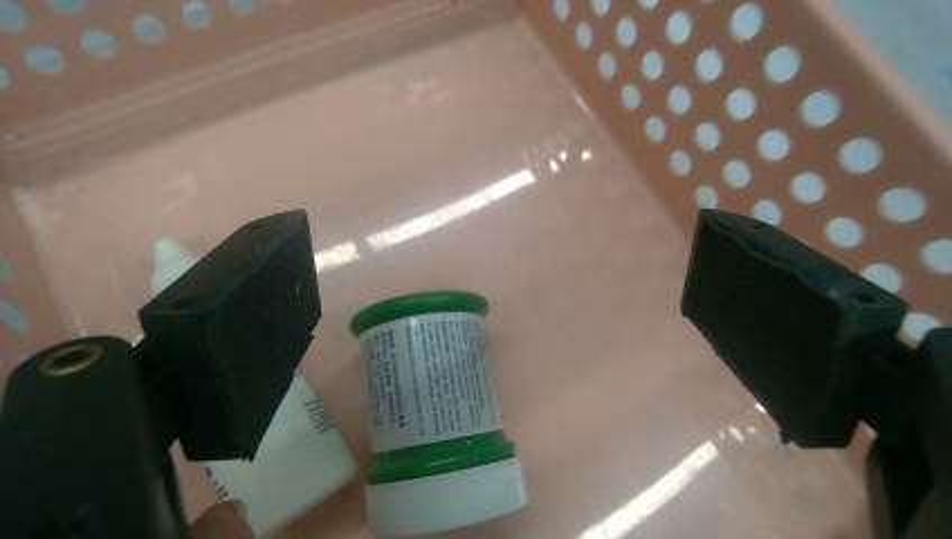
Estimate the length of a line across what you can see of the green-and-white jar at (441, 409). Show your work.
Actual span ≈ 3.1 cm
Edges: (370, 424), (496, 399)
Apparent span = √((496 - 370)² + (424 - 399)²) = 128 px
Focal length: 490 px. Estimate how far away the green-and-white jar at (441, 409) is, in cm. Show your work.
Distance = focal length × actual span / apparent span = 490 × 3.1 / 128 = 11.9 cm
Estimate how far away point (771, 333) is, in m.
0.076
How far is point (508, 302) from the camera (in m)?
0.163
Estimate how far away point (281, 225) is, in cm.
9.4
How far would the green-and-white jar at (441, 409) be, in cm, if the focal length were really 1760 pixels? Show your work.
Distance = focal length × actual span / apparent span = 1760 × 3.1 / 128 = 42.6 cm
